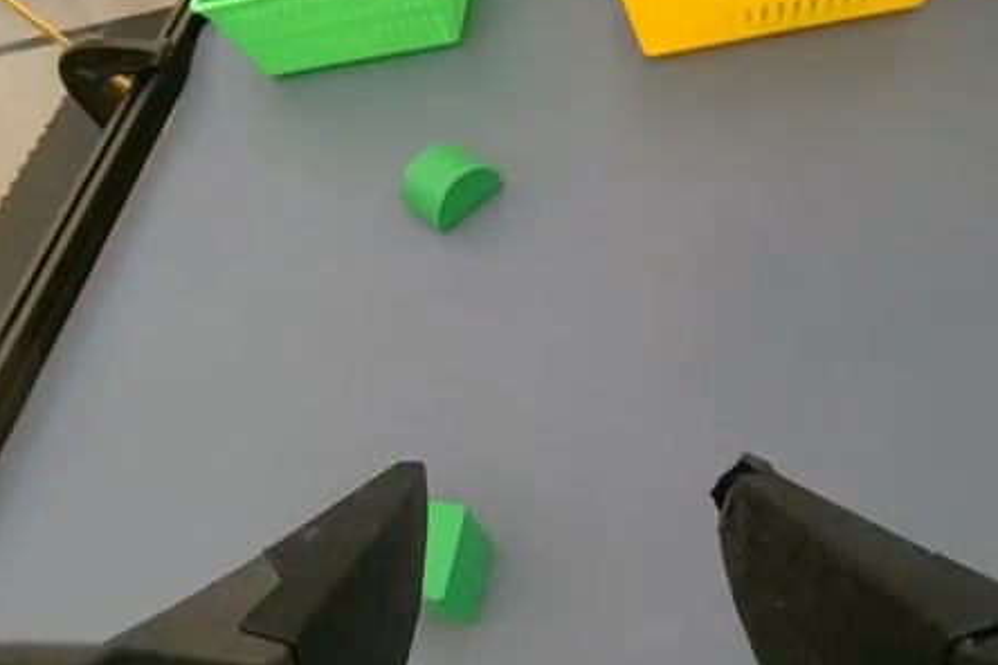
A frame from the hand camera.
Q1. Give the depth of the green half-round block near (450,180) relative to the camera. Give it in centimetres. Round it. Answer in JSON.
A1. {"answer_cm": 32}

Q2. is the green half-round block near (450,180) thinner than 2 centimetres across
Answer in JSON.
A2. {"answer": false}

